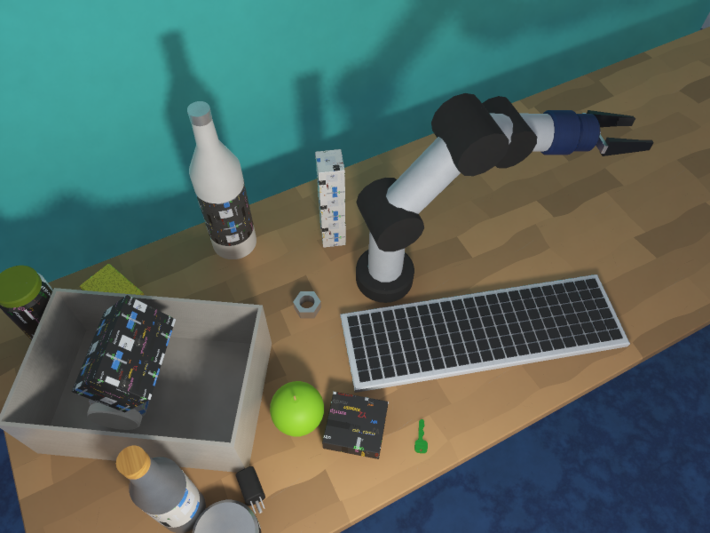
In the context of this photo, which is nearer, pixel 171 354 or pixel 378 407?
pixel 378 407

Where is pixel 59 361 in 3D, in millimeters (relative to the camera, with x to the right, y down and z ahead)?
(-431, 139, 883)

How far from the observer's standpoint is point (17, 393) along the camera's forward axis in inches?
30.85

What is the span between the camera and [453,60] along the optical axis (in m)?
1.309

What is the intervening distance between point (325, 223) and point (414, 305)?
0.649 feet

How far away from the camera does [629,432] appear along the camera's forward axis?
158.6 centimetres

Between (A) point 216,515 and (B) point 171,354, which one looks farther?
(B) point 171,354

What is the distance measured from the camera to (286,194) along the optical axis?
111.5 cm

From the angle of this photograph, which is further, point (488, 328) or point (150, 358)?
point (488, 328)

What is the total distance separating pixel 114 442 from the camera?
770 mm

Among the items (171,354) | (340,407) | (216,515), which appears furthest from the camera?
(171,354)

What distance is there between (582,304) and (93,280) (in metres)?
0.790

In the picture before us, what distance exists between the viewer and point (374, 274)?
965mm

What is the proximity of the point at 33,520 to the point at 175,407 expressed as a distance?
225 mm

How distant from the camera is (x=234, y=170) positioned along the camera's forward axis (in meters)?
0.887

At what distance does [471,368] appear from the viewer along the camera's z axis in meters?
0.911

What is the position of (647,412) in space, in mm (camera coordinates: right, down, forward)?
(781, 390, 1616)

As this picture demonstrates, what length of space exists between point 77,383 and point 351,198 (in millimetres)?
558

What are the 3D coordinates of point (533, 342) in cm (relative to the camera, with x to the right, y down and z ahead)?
(27.7, 11.7, 93.6)

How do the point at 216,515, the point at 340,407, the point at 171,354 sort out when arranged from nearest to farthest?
the point at 216,515, the point at 340,407, the point at 171,354

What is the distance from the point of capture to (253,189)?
4.312 feet

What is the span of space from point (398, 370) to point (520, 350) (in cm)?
19.0

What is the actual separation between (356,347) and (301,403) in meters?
0.145
